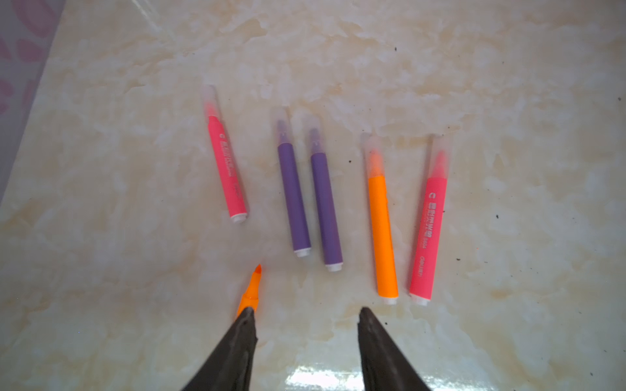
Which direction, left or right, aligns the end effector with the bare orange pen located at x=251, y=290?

Looks like left.

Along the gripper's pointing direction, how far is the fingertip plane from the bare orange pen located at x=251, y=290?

Roughly 0.07m ahead of the tips.

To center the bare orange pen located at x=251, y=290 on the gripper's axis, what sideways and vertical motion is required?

It's 0.04m left and 0.06m down.

